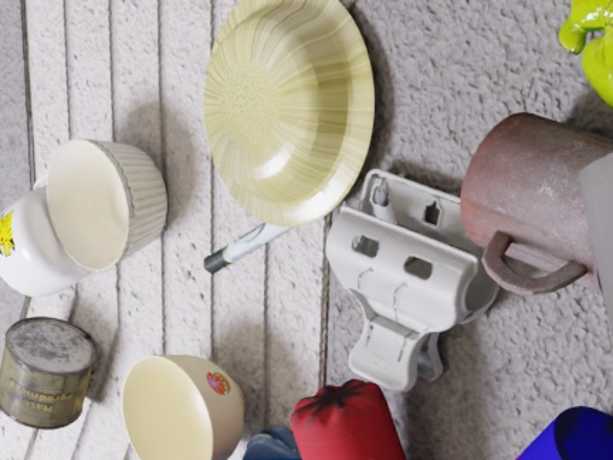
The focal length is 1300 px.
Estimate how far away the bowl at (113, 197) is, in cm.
114.7
